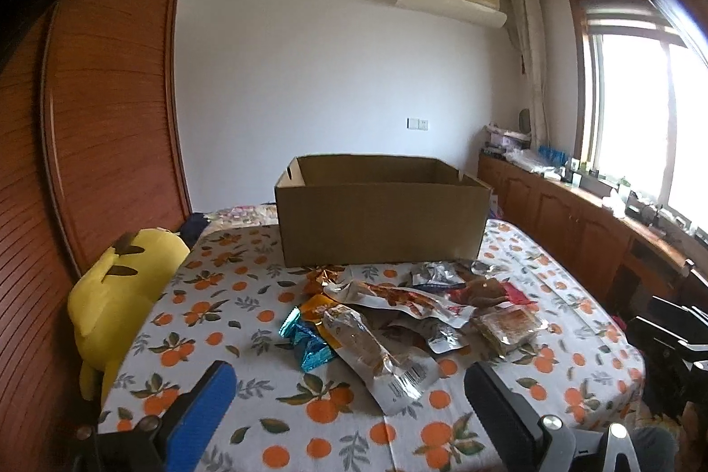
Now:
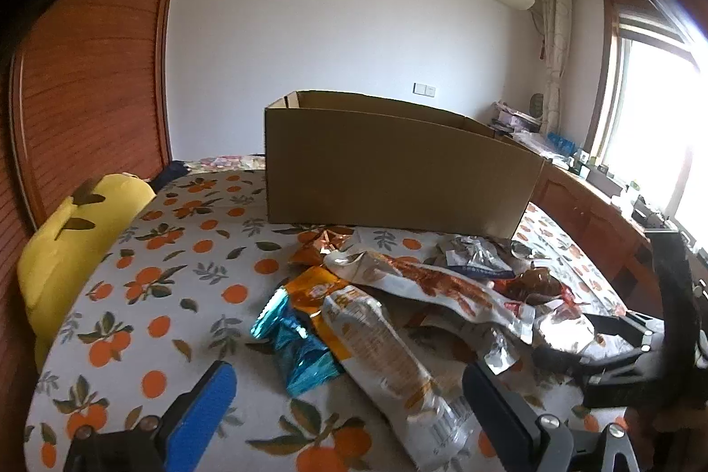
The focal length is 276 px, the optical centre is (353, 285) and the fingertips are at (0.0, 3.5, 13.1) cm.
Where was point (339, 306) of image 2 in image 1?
[333, 317]
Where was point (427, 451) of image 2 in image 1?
[388, 399]
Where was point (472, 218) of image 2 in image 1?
[440, 248]
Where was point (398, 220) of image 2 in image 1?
[380, 257]
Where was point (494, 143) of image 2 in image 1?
[449, 189]
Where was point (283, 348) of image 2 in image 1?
[298, 343]
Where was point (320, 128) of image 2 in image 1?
[314, 199]
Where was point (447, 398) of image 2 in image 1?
[402, 368]
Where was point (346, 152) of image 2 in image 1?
[334, 214]
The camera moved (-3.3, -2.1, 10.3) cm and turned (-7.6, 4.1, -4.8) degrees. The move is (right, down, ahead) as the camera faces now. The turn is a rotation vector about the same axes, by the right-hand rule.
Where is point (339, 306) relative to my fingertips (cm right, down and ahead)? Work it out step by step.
Same point in image 1: (333, 317)
Lens distortion: small
Corrected for the turn = (333, 317) rotated by (7.6, -4.1, 4.8) degrees = (312, 278)
Disparity in y = 278 - 306 = -28 px
Pixels from centre = 278 - 285 = -7 px
Depth = (focal length * move down - pixels from centre * move ahead) / disparity = (276 * (-2.1) - (-7) * 10.3) / (-28) = (-579.6 - (-72.1)) / (-28) = -507.5 / (-28) = 18.1 cm
Right of the camera = (x - centre x) * depth / focal length = (339 - 353) * 18.1 / 276 = -0.9 cm
Down from the camera = (y - centre y) * depth / focal length = (306 - 285) * 18.1 / 276 = 1.4 cm
Offset = (right, down, depth) - fingertips = (-0.9, 1.4, 18.1) - (0.0, 3.5, 13.1) = (-0.9, -2.1, 5.0) cm
Is that point where the fingertips would close? no
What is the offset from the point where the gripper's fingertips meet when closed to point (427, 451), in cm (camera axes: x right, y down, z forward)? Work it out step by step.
Same point in image 1: (388, 399)
Lens distortion: too large to triangulate
Depth by eye ~ 12.5 cm
Right of the camera ~ 4.0 cm
Down from the camera ~ 8.9 cm
Offset = (right, down, depth) - fingertips = (4.0, 8.9, 12.5) - (0.0, 3.5, 13.1) = (4.0, 5.4, -0.6) cm
Is that point where the fingertips would close? no
